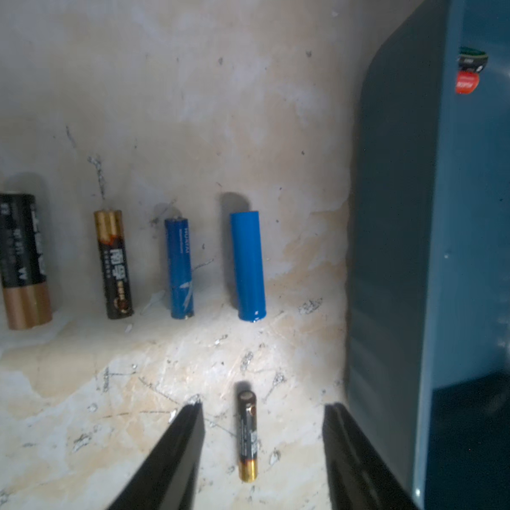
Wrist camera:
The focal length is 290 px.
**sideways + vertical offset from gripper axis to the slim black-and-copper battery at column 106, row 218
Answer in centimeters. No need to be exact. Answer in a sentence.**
The sideways and vertical offset from the gripper's axis to the slim black-and-copper battery at column 106, row 218 is 7 cm to the left and 5 cm up.

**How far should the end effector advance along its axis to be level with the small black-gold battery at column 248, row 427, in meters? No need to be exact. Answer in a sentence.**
The forward offset of the small black-gold battery at column 248, row 427 from the gripper's fingertips along the gripper's pointing direction is 0.03 m.

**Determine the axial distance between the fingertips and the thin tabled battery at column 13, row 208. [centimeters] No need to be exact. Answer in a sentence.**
In the gripper's forward direction, the gap from the tips to the thin tabled battery at column 13, row 208 measures 4 cm.

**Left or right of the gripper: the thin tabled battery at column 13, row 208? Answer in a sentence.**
The thin tabled battery at column 13, row 208 lies to the gripper's left.

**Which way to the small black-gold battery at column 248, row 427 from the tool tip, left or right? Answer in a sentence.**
With respect to the fingers, the small black-gold battery at column 248, row 427 is located on the left.

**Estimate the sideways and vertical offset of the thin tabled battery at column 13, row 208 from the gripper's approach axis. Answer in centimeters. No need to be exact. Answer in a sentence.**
To center the thin tabled battery at column 13, row 208 on the tool axis, the gripper moves 9 cm to the left and 6 cm up.

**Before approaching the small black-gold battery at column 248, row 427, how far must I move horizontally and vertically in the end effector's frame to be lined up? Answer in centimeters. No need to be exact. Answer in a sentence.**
Aligning the claw with the small black-gold battery at column 248, row 427 in gripper coordinates takes 1 cm to the left and 5 cm down.

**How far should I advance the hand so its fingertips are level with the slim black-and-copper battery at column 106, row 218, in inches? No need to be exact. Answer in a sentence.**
The axial distance from the jaws to the slim black-and-copper battery at column 106, row 218 is 2 in.

